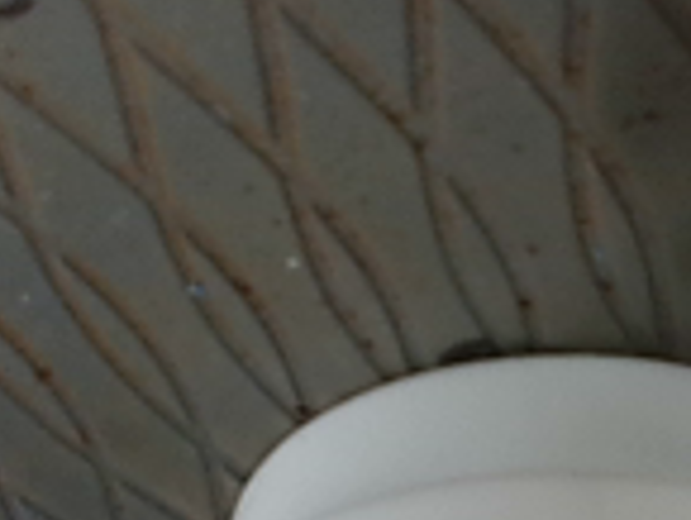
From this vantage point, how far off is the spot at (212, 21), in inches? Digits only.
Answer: 3.6
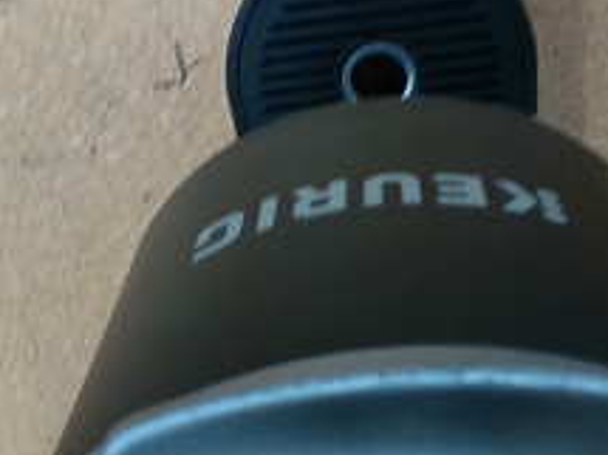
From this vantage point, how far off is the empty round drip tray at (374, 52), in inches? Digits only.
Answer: 12.9
